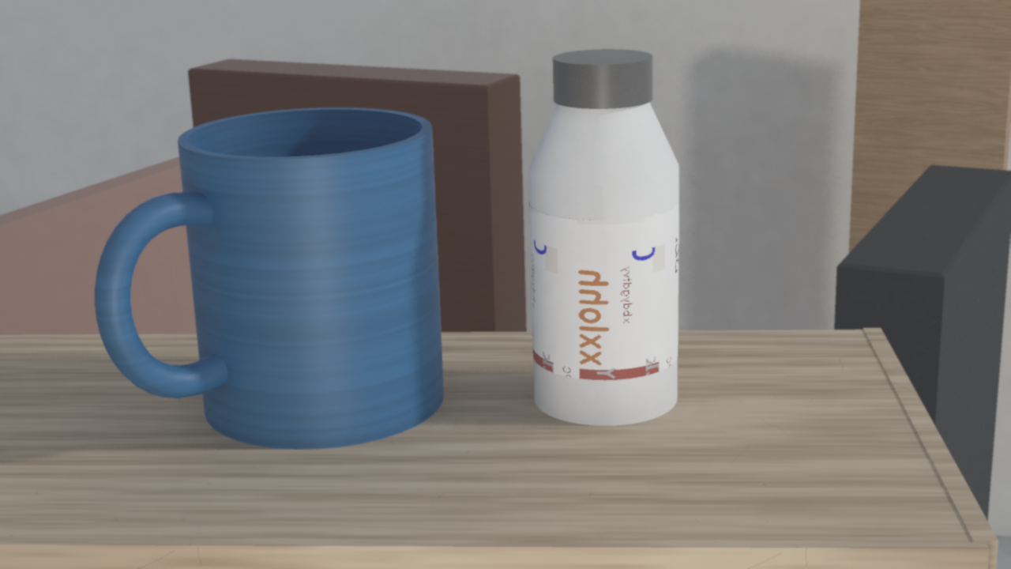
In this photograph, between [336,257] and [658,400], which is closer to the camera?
[336,257]

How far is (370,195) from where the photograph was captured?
41.8cm

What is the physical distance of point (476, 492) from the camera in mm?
403

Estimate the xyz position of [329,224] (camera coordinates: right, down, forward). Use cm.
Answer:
(-5.0, -1.7, 41.5)

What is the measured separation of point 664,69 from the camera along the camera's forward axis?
3.109 metres

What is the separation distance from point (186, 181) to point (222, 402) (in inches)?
2.69

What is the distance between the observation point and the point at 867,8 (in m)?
2.633

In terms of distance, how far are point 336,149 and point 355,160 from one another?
0.234ft

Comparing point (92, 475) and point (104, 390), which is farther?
point (104, 390)

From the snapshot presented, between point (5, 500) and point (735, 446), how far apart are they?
0.210m

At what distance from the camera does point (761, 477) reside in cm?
40.7

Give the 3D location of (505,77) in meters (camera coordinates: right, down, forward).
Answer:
(-0.001, -0.345, 2.420)

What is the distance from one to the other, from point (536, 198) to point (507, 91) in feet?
6.575

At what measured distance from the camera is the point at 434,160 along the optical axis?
243.7cm

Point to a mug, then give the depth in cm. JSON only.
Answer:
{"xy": [295, 277], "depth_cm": 41.8}

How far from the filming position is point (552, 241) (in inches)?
17.11

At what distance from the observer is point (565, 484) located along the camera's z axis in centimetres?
40.7

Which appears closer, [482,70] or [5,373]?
[5,373]
